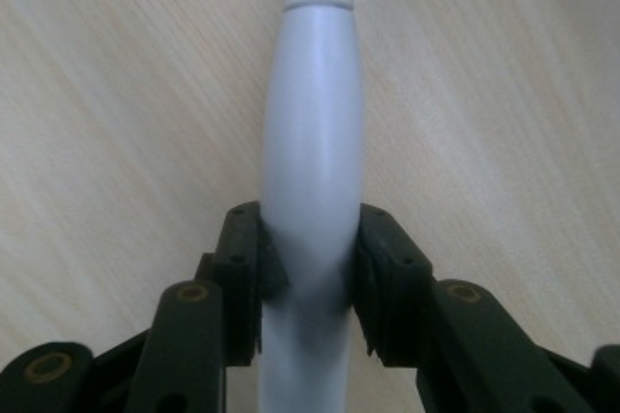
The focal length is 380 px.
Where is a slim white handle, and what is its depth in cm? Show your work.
Pixel: (312, 141)
Edge pixels: (262, 205), (358, 208)
Size in the image = sqrt((358 - 262)^2 + (208 - 205)^2) = 96 px
Physical size ≈ 2.3 cm
Depth = focal length * physical size / size in the image = 380 * 2.3 / 96 = 9.1 cm
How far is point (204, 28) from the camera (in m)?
0.119
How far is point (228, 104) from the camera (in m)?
0.123
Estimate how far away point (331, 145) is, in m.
0.086
